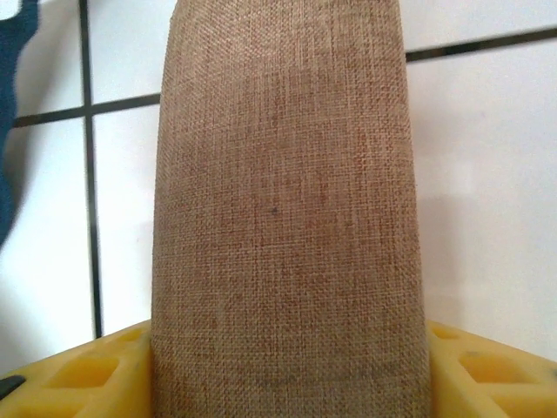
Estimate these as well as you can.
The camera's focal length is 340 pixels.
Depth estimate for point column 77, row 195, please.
roughly 12.2 centimeters
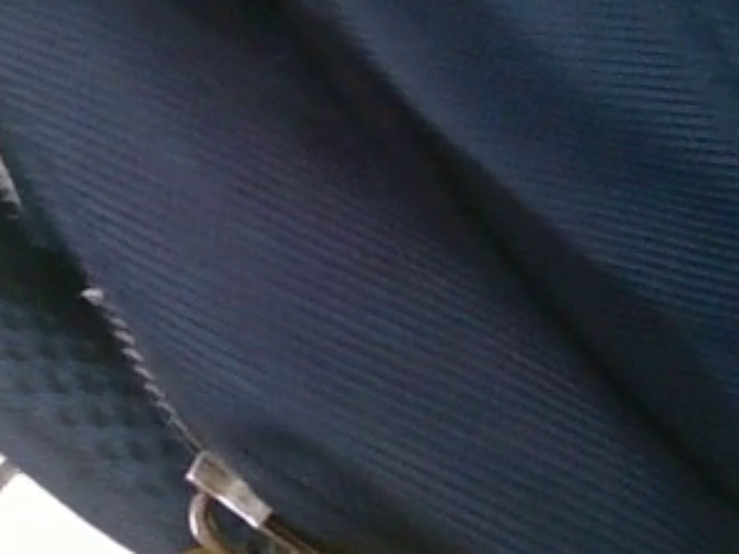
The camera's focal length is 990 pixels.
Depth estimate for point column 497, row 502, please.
roughly 7.4 centimeters
